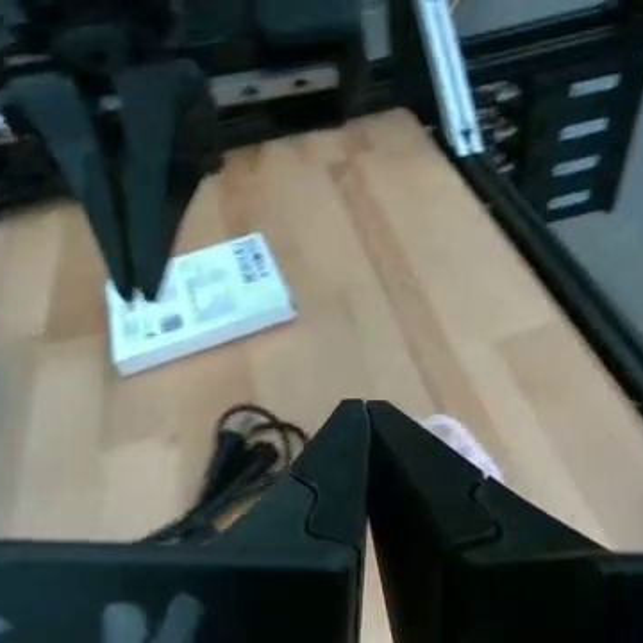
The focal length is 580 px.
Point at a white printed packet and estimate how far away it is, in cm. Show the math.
Pixel: (200, 306)
Edges: (108, 331), (279, 272)
Size in pixels = √((279 − 108)² + (331 − 272)²) = 181 px
Real size ≈ 11.8 cm
Depth = focal length × real size / size in pixels = 580 × 11.8 / 181 = 37.8 cm
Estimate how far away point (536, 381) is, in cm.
31.4
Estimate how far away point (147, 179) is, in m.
0.201
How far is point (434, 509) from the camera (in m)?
0.065
